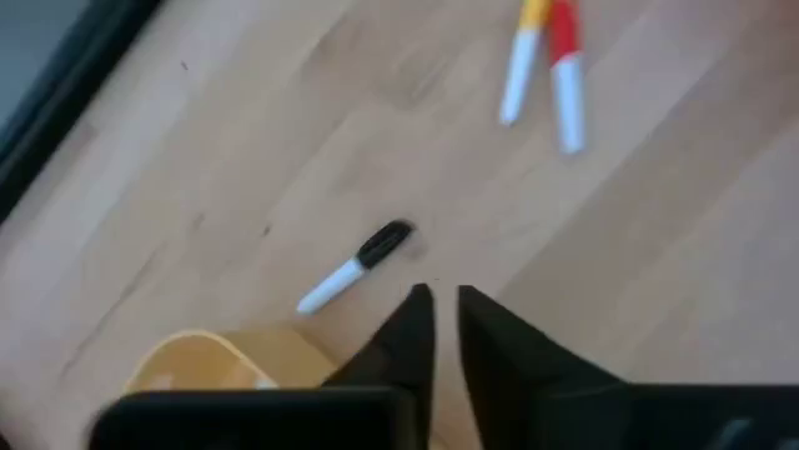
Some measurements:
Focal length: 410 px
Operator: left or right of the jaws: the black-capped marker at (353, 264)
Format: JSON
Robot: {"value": "left"}
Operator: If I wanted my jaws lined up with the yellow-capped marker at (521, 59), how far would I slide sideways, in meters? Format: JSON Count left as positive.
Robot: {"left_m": -0.058}
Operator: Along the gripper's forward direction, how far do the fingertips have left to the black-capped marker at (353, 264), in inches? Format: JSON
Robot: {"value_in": 4.9}
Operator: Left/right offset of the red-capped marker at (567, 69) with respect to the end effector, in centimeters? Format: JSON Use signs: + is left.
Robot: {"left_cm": -8.2}
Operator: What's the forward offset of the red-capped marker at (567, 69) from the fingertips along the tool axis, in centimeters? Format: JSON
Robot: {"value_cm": 14.9}
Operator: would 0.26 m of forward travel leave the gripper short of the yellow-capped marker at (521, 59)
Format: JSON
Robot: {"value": false}
